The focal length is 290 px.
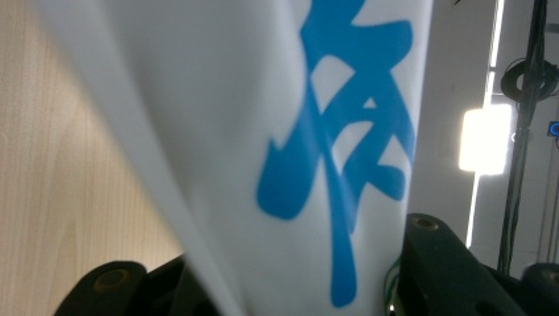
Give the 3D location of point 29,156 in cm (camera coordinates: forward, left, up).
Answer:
(14.5, 12.7, 0.1)

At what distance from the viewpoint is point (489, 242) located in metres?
1.883

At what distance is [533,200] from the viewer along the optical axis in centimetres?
190.2

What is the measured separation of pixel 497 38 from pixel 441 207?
1162 mm

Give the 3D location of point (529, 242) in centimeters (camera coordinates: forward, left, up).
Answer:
(192.9, -169.7, -57.8)

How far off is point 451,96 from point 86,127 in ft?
7.217

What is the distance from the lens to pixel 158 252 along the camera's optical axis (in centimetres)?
30.5

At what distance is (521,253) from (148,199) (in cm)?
251.3

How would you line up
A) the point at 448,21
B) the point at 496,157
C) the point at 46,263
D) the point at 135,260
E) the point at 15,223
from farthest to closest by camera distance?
the point at 448,21 → the point at 496,157 → the point at 135,260 → the point at 46,263 → the point at 15,223

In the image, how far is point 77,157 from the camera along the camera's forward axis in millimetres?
177

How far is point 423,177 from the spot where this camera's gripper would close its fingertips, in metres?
2.108

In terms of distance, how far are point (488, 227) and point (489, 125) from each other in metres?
0.741

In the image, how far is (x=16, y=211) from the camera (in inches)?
5.52

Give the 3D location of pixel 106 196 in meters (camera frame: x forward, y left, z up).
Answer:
(0.209, 0.126, -0.029)

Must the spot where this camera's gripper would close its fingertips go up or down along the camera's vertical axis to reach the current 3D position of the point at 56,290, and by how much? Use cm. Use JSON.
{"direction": "down", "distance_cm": 7.3}

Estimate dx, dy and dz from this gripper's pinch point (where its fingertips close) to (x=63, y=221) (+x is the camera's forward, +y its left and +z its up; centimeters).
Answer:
(5.8, 13.8, -3.2)

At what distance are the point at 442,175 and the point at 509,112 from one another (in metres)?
0.566

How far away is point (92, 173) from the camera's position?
19.3 centimetres

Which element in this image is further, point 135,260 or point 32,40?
point 135,260

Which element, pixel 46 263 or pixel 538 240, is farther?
pixel 538 240

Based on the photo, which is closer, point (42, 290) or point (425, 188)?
point (42, 290)

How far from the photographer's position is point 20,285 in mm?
146

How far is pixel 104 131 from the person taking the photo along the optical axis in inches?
7.94

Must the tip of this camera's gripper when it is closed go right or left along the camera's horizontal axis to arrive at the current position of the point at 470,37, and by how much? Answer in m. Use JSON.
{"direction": "right", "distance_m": 1.262}

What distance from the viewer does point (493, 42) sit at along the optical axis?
186.0 centimetres

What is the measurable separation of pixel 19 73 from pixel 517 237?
257.4 centimetres

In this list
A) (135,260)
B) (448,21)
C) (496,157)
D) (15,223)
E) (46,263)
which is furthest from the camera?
(448,21)
